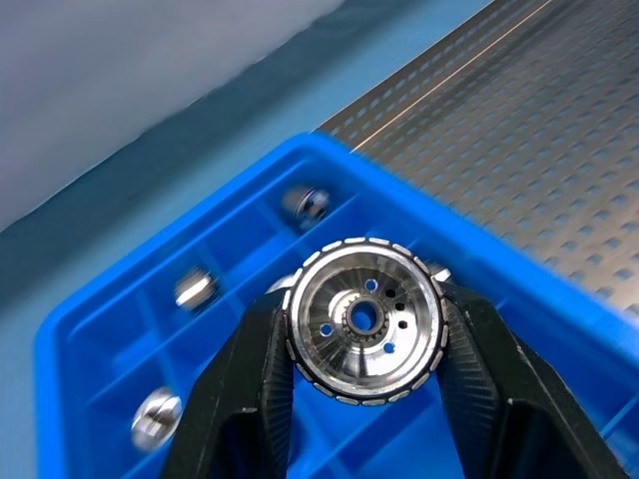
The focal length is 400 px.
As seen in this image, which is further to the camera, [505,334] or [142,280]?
[142,280]

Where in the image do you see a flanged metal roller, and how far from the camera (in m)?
[362,332], 0.090 m

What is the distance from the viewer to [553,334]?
16.9 centimetres

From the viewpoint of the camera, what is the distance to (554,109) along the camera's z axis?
0.362m

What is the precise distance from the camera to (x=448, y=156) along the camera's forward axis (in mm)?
363

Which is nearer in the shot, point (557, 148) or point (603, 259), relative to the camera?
point (603, 259)

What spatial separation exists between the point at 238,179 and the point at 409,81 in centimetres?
27.4

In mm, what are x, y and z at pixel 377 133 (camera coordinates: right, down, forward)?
(60, -114, 410)

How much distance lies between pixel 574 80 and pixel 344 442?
395 mm

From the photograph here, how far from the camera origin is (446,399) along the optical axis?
0.276 ft

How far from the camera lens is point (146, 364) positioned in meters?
0.225

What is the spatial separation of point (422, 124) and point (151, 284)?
0.976ft

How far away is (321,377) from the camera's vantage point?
0.086 meters

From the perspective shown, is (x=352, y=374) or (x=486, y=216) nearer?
(x=352, y=374)

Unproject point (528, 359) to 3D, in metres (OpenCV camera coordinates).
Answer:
(0.037, 0.021, 0.069)

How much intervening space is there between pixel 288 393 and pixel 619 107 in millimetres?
398

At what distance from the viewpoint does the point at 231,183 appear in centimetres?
27.4

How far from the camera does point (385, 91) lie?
44.9cm
